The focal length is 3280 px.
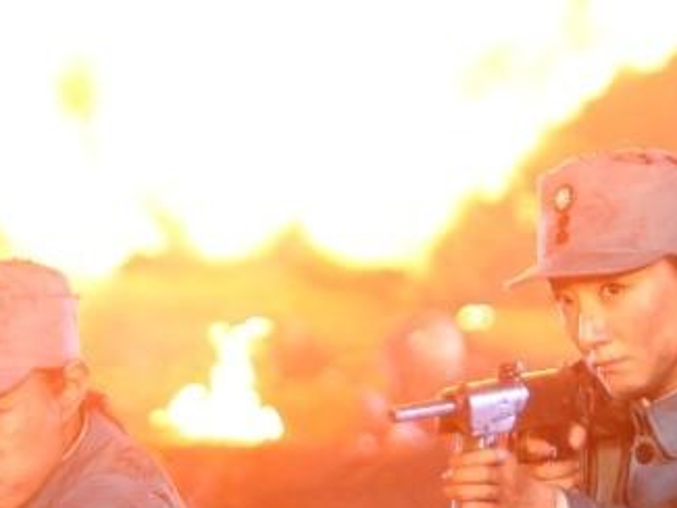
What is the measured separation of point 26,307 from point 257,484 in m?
17.7

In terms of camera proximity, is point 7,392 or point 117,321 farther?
point 117,321

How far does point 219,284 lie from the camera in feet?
141

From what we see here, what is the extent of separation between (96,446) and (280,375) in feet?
84.8

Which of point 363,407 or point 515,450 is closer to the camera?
point 515,450

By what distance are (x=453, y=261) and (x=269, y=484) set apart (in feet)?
49.7

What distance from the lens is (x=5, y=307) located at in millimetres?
11923

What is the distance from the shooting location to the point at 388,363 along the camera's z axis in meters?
36.5

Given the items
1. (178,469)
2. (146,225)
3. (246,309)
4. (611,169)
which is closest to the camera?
(611,169)

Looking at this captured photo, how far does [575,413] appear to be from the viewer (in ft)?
34.9

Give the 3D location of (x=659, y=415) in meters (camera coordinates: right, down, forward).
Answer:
(1.00, 0.50, 10.25)

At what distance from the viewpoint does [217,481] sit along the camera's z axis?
29.5m

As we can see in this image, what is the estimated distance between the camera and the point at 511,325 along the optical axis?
40455 mm

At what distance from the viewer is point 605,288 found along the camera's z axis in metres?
10.4

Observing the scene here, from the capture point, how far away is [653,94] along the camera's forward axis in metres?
43.3

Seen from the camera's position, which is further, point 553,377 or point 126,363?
point 126,363

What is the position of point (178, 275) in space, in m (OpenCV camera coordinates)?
(-2.08, 0.28, 42.48)

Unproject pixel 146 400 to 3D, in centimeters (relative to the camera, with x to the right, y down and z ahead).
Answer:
(-205, 157, 3508)

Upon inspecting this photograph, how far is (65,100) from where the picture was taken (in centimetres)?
3263

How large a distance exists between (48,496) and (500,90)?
22693 mm

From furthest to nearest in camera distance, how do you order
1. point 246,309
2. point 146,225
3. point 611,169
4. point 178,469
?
point 246,309
point 146,225
point 178,469
point 611,169

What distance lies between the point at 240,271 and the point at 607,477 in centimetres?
3355

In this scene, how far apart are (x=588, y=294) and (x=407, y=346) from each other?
25.7 metres
